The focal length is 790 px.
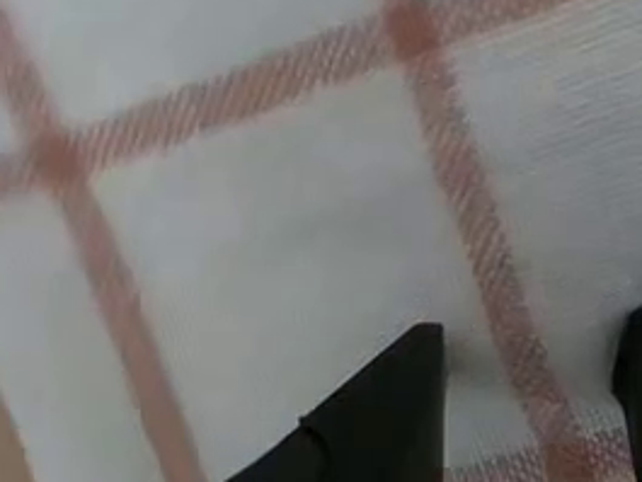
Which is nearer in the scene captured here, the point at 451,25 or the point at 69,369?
the point at 451,25

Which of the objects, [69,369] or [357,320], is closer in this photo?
[357,320]

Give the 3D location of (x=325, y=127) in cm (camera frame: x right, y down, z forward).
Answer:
(0.1, -1.5, 10.4)

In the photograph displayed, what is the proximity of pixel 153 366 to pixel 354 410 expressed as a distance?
55 mm

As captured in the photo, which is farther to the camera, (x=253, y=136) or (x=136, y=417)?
(x=136, y=417)

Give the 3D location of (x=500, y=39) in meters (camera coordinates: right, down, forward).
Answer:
(0.022, -0.024, 0.093)

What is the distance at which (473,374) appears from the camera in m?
0.106

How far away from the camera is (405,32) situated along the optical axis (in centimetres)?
9.7

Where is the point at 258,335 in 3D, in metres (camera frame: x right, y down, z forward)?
(-0.008, 0.014, 0.117)

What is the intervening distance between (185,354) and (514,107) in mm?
61

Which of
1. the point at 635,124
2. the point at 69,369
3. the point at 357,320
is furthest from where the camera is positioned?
the point at 69,369

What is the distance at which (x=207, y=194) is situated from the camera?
0.113 metres

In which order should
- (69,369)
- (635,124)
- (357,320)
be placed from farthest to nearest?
(69,369)
(357,320)
(635,124)

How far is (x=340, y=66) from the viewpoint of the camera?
0.333 ft

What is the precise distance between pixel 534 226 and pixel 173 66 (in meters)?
0.053

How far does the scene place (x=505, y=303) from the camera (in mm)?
102

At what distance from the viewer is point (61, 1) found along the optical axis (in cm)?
11.4

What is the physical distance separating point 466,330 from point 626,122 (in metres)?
0.035

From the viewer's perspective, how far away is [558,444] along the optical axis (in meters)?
0.104

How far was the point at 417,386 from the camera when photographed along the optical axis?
0.271 feet

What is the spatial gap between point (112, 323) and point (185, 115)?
35mm

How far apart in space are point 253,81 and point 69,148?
3.1cm

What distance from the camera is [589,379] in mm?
100
